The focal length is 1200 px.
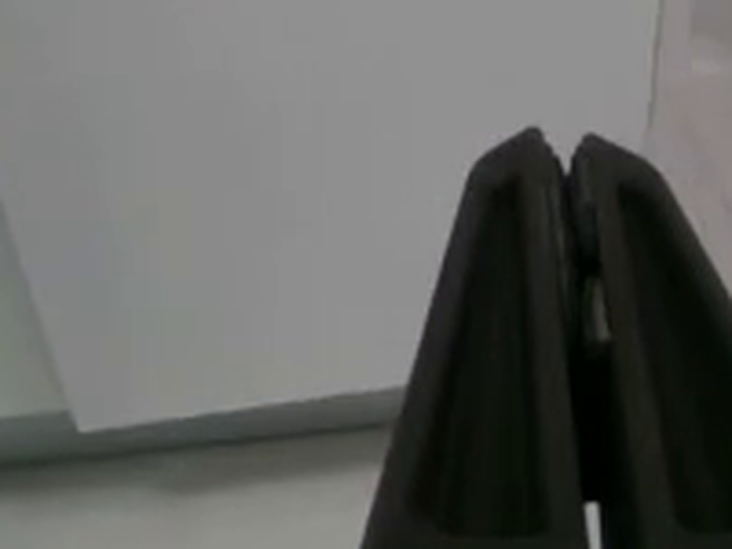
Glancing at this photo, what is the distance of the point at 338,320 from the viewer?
0.804 metres

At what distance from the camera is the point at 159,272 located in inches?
30.08

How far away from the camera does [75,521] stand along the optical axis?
2.932 ft

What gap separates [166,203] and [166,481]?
26.8 centimetres

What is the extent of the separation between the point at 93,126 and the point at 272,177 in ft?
0.345

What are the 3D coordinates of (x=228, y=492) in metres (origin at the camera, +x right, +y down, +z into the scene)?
(-0.097, 0.159, 0.898)

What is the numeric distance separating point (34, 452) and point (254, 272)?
280 mm

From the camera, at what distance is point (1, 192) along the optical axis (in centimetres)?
71.9

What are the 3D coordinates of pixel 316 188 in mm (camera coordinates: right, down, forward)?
(-28, -52, 719)

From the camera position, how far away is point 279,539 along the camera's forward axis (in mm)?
867

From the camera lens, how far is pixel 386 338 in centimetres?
81.6

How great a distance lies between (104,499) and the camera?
0.903m

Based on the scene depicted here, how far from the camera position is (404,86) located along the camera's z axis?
0.673 m

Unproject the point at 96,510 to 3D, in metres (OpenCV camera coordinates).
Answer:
(-0.191, 0.170, 0.897)

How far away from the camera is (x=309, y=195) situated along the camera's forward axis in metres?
0.723
